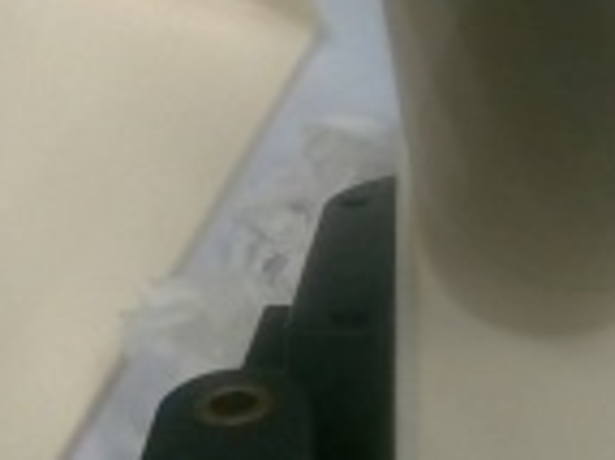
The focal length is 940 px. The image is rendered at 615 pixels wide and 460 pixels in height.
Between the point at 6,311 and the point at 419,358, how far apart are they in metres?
0.103

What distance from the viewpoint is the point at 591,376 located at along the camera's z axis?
0.079 m

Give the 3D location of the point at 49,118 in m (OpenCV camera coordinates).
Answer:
(-0.049, -0.022, 0.190)

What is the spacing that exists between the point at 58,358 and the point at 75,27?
77mm

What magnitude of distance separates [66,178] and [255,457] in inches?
4.83

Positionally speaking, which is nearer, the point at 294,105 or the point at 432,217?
the point at 432,217

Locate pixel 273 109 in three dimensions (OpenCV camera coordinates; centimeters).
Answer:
(-0.6, -2.4, 19.2)

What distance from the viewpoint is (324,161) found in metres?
0.184

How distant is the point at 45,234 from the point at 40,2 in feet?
0.195

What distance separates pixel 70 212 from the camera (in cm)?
17.8

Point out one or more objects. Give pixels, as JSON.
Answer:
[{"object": "handle", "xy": [552, 40]}]

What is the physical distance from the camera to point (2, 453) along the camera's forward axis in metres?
0.153

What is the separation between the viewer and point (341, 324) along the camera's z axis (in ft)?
0.278

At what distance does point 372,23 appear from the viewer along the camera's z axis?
0.205m

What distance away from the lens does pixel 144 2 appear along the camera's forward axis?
0.208 m

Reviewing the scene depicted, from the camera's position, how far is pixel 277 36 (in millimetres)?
203

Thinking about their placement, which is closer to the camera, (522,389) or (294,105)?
(522,389)
